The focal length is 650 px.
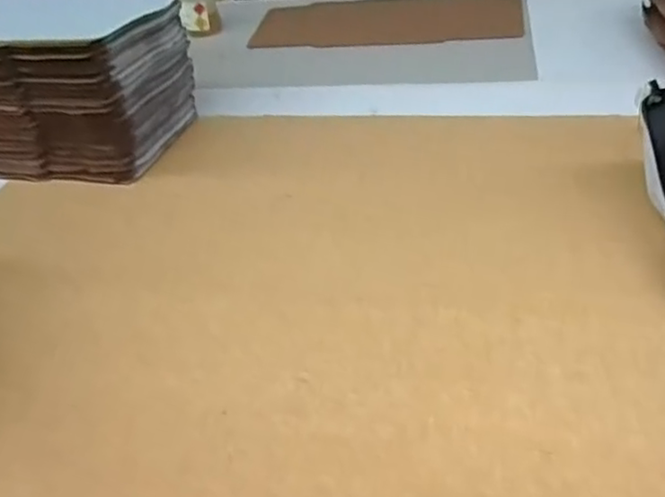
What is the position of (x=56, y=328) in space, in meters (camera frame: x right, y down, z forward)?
(-0.240, 0.070, 0.561)

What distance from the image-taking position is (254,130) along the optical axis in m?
0.810

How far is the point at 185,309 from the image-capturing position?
0.567 metres

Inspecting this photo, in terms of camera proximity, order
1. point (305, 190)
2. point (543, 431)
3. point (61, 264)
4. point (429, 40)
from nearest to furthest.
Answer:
point (543, 431), point (61, 264), point (305, 190), point (429, 40)

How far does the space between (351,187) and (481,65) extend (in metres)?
0.387

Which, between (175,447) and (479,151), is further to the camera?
(479,151)

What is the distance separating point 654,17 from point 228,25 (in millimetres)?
659

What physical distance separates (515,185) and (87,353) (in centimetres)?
43.5

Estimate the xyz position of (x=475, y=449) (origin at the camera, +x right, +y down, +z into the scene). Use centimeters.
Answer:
(9.3, 13.1, 42.6)

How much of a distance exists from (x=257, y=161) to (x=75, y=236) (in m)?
0.219

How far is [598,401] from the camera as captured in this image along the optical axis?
44.5 cm

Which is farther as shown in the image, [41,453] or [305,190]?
[305,190]

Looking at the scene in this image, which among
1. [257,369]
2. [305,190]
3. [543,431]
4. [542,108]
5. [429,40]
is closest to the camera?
[543,431]

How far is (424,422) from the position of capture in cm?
44.8

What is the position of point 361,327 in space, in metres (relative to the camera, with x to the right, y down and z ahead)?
(0.024, 0.064, 0.525)

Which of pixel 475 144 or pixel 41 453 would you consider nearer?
pixel 41 453

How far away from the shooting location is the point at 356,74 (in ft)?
3.374

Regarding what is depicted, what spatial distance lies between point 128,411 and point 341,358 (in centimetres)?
16.5

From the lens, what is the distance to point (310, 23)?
1.053 metres

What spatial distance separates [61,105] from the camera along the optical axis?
2.321 ft

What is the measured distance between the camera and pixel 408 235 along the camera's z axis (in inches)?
24.32

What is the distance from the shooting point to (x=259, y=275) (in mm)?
591

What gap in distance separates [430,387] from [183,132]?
0.507m
